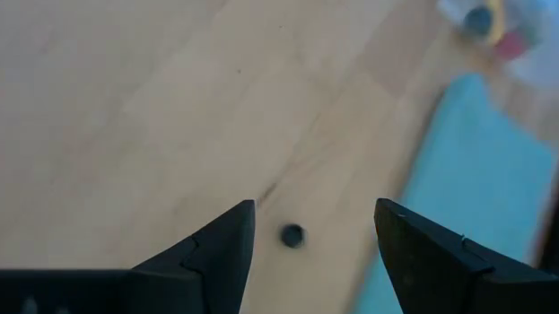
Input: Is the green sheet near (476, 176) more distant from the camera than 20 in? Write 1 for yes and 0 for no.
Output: 0
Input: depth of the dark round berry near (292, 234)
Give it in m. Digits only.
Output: 0.198
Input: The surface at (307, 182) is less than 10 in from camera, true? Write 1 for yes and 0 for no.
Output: 1
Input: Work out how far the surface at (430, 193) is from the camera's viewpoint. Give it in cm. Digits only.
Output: 23.8
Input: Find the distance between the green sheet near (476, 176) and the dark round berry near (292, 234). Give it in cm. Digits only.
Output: 17.8
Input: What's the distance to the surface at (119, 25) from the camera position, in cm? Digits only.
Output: 18.7
